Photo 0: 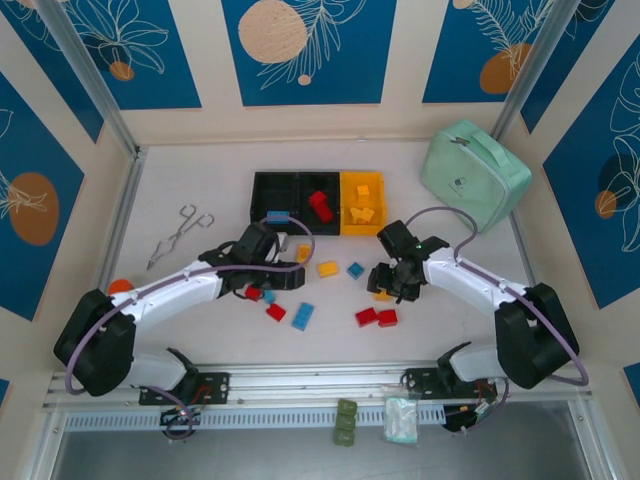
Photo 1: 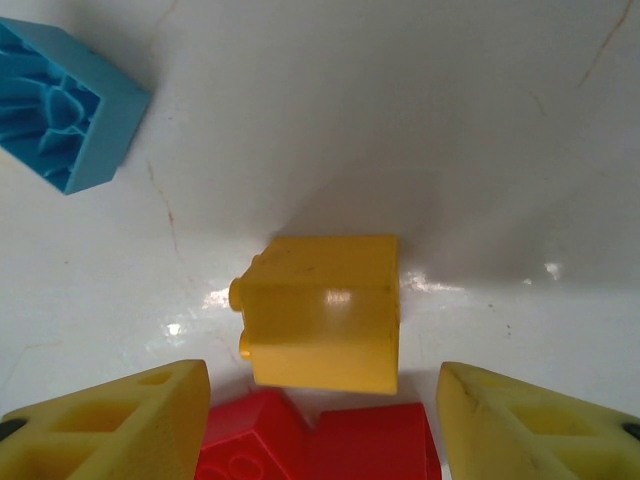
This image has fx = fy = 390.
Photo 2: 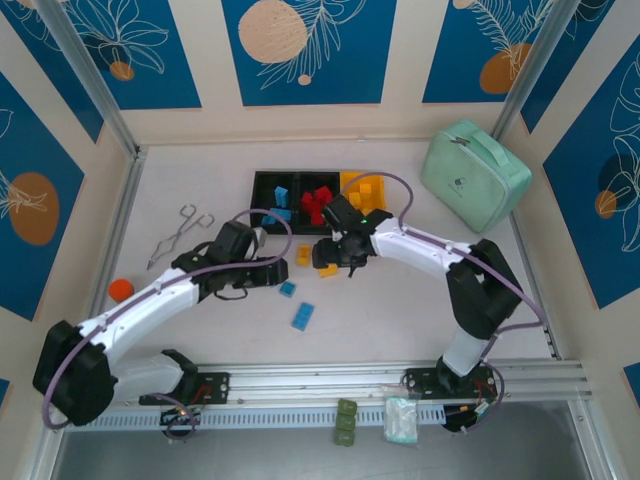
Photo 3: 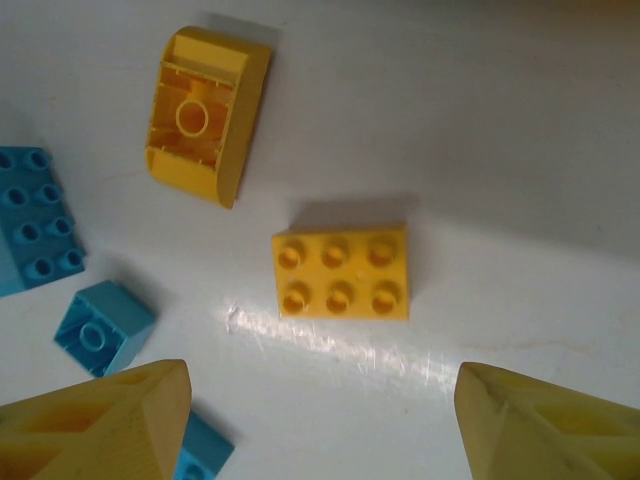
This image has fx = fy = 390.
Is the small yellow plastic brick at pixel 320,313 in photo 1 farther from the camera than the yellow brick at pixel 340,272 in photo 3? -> No.
